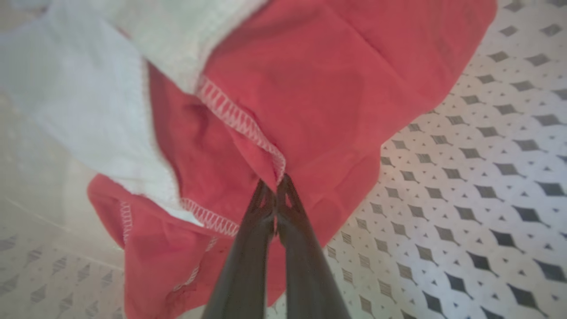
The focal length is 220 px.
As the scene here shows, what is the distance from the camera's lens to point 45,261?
11.7 centimetres

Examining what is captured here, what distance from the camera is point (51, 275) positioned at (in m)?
0.116

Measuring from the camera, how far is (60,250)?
125 millimetres

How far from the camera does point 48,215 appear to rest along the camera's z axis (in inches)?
4.68

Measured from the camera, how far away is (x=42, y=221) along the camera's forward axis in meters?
0.118

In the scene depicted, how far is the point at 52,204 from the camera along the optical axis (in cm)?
11.8
